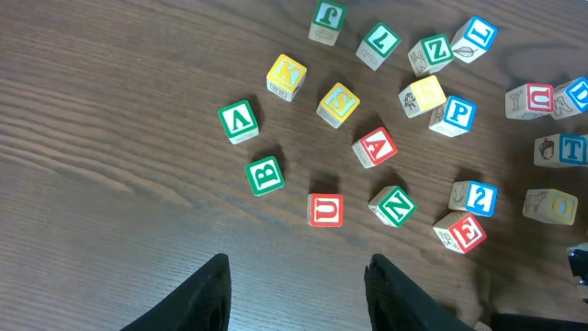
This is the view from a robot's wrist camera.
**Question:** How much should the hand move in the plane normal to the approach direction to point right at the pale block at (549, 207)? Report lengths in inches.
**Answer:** 10.1 inches right, 3.8 inches down

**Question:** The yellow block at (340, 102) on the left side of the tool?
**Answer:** no

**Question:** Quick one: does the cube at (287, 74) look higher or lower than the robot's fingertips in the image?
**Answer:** higher

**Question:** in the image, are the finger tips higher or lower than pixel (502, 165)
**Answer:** lower

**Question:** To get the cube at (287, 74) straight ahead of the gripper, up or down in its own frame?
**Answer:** up

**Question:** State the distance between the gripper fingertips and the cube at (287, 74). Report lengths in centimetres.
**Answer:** about 23.2 centimetres

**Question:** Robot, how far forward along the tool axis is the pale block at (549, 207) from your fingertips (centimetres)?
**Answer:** about 17.9 centimetres

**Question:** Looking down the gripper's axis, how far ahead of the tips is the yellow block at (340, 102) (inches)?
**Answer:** about 8.6 inches

